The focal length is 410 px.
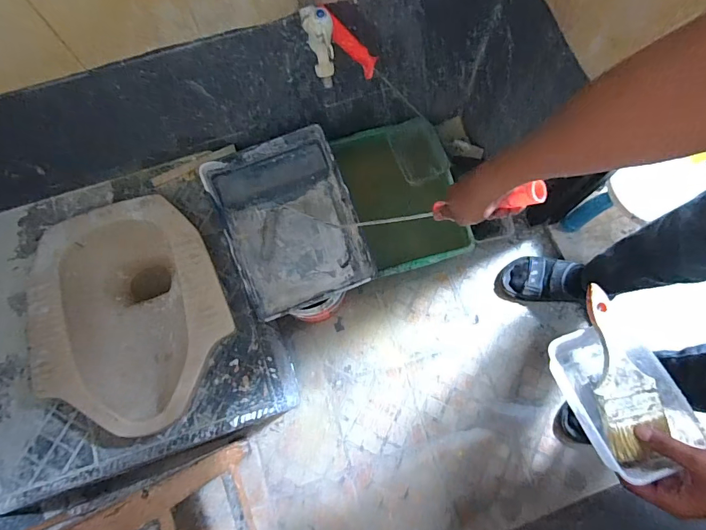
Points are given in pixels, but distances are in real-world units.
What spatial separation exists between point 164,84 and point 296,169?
0.303 meters

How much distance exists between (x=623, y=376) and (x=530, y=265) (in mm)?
582

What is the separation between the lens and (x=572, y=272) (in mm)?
988

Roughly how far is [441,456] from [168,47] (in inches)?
39.63

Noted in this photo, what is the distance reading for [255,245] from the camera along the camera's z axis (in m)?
0.905

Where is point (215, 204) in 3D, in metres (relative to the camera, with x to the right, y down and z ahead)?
(-0.293, -0.128, 0.881)

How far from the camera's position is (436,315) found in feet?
3.467

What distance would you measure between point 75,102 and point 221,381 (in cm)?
58.0

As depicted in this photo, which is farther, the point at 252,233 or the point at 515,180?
the point at 252,233

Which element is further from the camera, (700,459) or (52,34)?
(52,34)

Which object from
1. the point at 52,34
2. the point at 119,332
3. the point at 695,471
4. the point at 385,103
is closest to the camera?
the point at 695,471

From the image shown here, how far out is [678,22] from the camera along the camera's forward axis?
20.12 inches

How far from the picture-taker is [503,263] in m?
1.090

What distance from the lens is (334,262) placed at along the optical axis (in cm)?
90.0

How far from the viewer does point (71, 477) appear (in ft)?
2.569

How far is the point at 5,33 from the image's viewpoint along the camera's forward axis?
1.981 ft

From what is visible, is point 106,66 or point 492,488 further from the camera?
point 492,488

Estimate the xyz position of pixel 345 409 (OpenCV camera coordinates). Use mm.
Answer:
(-17, 357, 993)

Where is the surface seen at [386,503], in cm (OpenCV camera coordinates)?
(7.9, 55.4, 92.7)

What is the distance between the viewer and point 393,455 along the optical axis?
37.83 inches

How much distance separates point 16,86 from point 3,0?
14.4cm

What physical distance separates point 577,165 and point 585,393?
0.301 meters

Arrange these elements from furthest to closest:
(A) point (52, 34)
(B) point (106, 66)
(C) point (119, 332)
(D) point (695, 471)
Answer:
(C) point (119, 332)
(B) point (106, 66)
(A) point (52, 34)
(D) point (695, 471)
